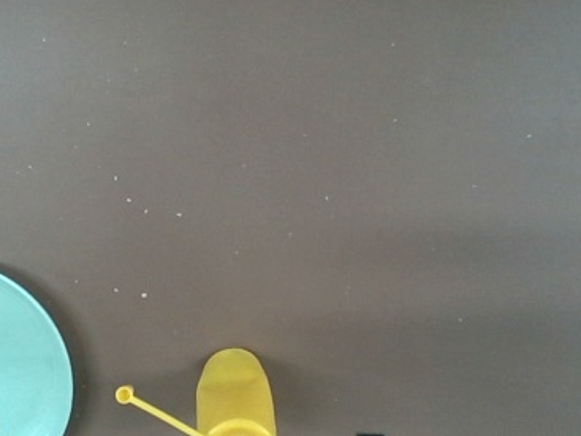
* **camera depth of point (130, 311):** 48.5 centimeters
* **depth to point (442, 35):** 47.7 centimeters
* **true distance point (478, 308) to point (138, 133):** 30.2 centimeters
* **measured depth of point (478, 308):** 50.6 centimeters
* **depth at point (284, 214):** 48.5 centimeters
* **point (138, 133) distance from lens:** 46.7 centimeters
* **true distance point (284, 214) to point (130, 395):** 18.1 centimeters
